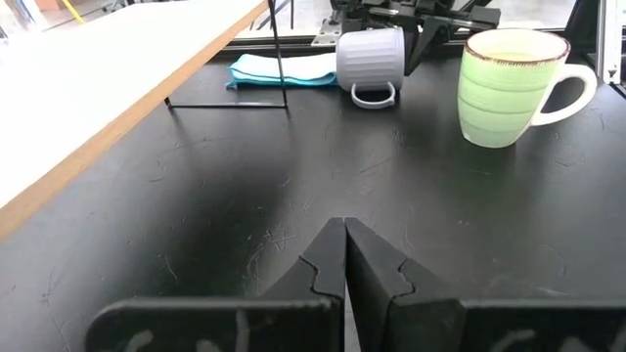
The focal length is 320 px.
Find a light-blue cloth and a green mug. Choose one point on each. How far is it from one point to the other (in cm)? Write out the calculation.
Light-blue cloth: pixel (309, 71), depth ≈ 53.2 cm
Green mug: pixel (514, 66), depth ≈ 28.5 cm
Difference in the image plane ≈ 20.6 cm
Depth difference = 53.2 - 28.5 = 24.7 cm
Total distance = √(difference in the image plane² + depth difference²) = √(20.6² + 24.7²) = 32.2 cm
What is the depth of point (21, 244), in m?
0.32
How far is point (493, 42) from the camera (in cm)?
33.3
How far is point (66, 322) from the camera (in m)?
0.25
